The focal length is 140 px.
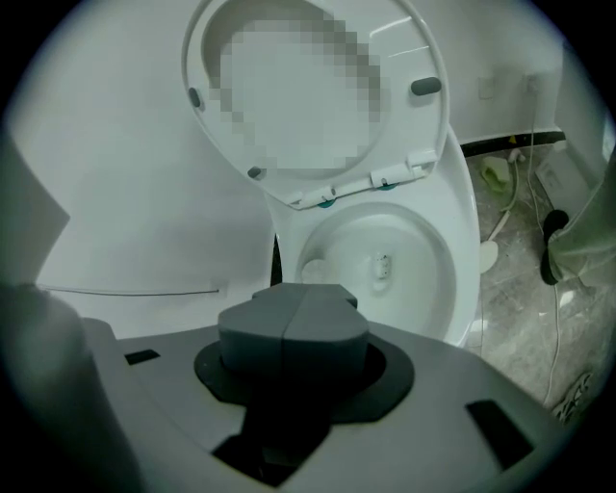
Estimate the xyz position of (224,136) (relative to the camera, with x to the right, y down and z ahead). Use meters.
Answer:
(-0.161, -0.210, 0.219)

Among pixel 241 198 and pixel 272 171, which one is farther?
pixel 241 198

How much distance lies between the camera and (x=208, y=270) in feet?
1.97

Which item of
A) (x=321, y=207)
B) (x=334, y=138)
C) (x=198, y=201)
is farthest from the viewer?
(x=198, y=201)

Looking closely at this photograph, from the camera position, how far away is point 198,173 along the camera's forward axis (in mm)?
575

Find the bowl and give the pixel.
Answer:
(462, 251)

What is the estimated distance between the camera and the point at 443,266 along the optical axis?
204mm

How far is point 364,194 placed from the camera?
0.940 feet

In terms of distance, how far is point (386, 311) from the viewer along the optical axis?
0.34m

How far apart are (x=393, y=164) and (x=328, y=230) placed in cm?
21.0

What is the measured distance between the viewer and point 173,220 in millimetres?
499

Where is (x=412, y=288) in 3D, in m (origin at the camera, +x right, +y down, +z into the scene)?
(0.251, 0.104, 0.302)

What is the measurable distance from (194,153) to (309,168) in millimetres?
619

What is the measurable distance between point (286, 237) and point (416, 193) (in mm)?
311

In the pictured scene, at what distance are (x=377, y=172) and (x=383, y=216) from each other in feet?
0.36

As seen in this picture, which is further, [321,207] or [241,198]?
[241,198]

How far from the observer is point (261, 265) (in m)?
0.84

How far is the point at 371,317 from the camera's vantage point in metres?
0.35
